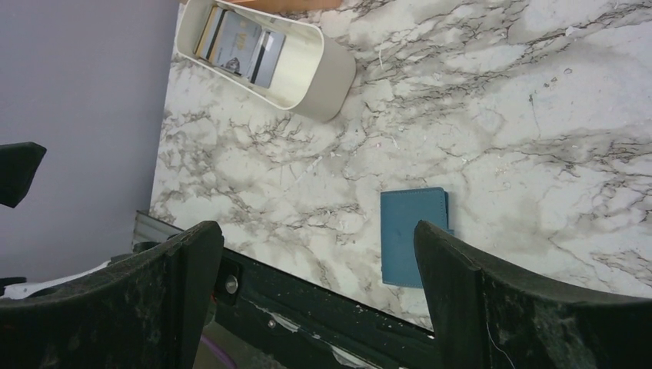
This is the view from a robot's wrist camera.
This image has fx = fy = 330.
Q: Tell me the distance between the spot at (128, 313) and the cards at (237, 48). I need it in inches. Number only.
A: 21.3
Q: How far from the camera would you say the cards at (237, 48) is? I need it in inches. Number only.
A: 21.5
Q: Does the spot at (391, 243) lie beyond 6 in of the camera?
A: yes
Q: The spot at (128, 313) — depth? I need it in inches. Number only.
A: 3.2
